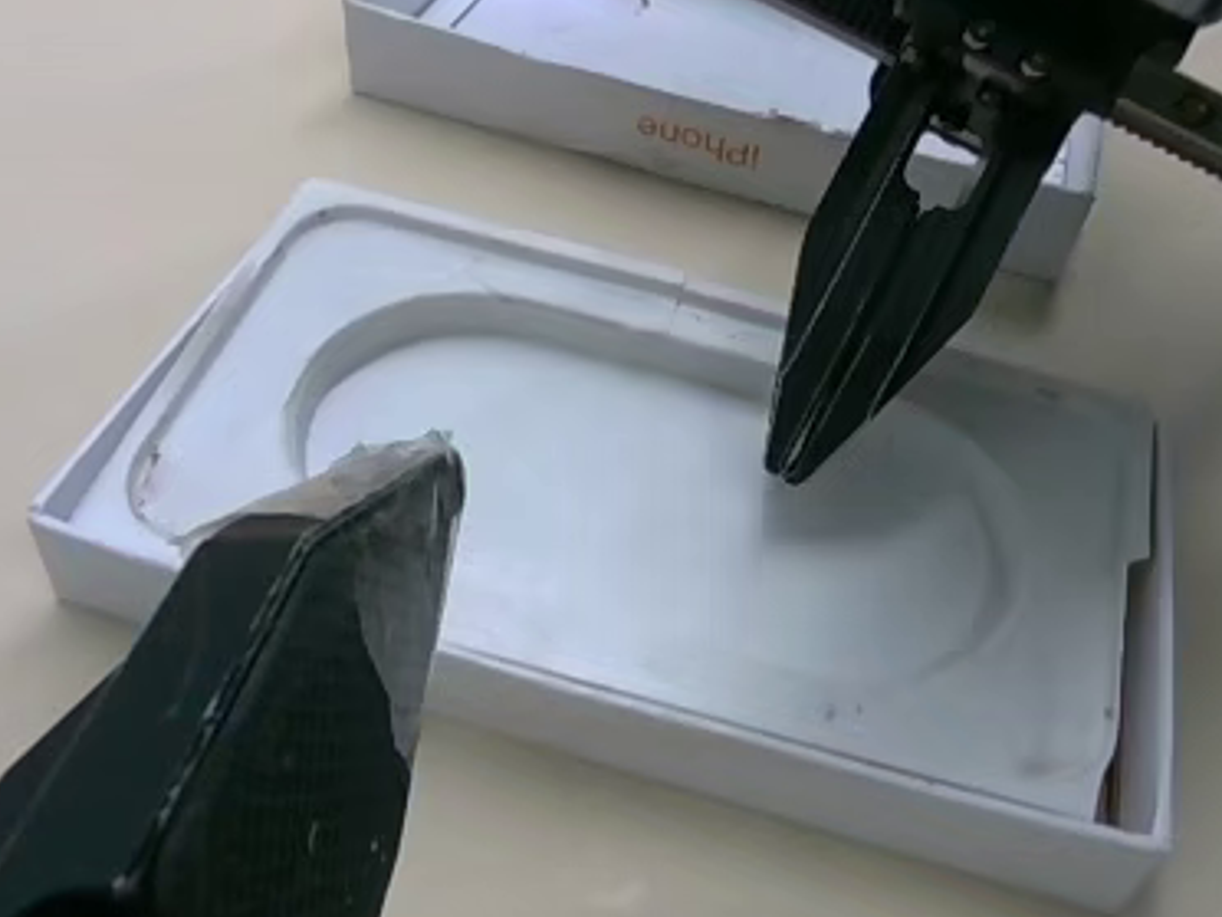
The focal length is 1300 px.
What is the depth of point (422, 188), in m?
0.305
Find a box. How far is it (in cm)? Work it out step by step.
Pixel: (911, 658)
Edge pixels: (148, 371), (1172, 673)
Size in pixels = sqrt((1172 - 148)^2 + (673 - 371)^2) = 1068 px
True size ≈ 18.5 cm
Distance = focal length * true size / size in pixels = 1300 * 18.5 / 1068 = 22.5 cm
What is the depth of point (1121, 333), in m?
0.305
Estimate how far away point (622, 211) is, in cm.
31.1
